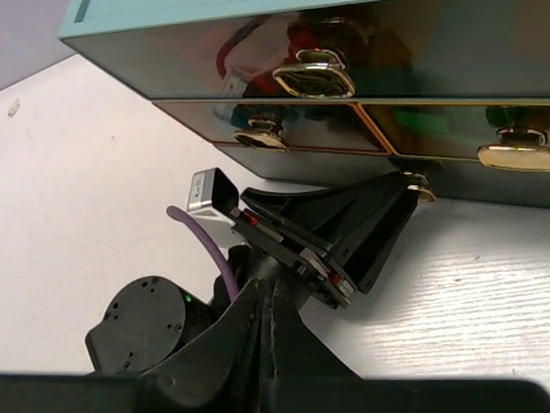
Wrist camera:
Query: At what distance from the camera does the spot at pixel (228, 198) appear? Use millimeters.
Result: Estimated at 420 millimeters.
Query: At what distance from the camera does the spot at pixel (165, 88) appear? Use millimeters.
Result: Estimated at 333 millimeters.
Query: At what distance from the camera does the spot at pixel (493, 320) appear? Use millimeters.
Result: Estimated at 341 millimeters.
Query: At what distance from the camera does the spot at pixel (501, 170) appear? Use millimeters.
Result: Estimated at 307 millimeters.
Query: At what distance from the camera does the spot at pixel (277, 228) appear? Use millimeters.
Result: Estimated at 354 millimeters.
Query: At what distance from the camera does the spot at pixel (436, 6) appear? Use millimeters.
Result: Estimated at 183 millimeters.
